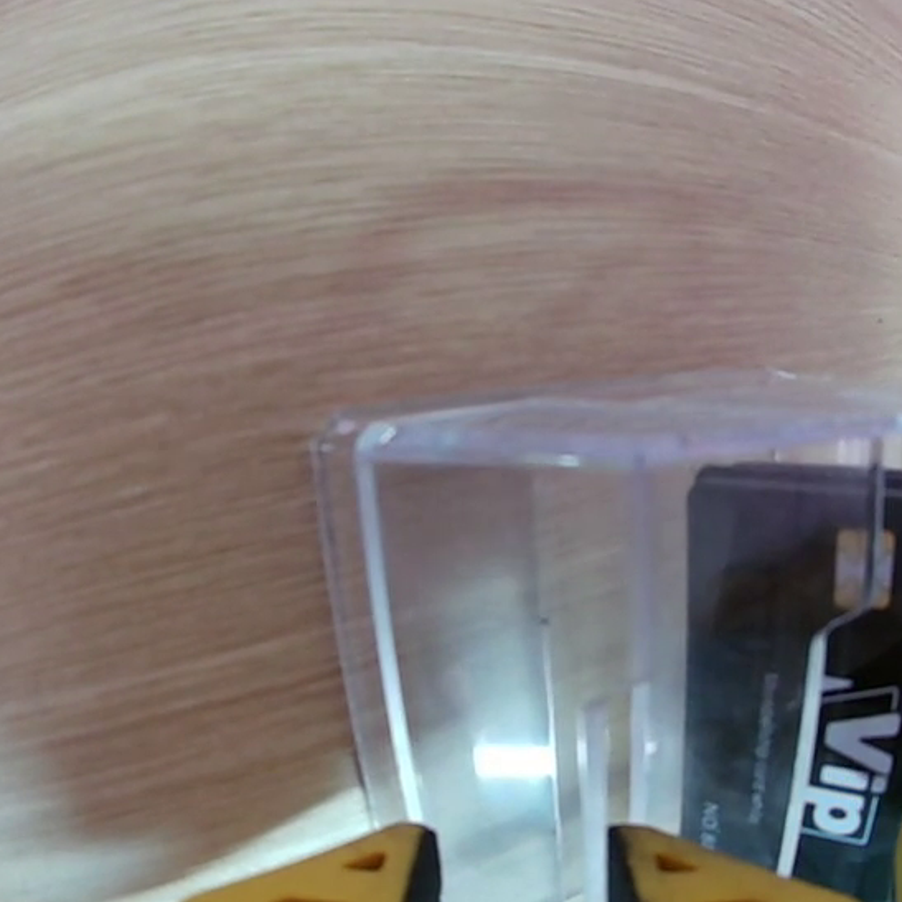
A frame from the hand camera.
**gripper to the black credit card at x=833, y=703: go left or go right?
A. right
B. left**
A.

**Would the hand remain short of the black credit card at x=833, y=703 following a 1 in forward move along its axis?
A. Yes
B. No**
B.

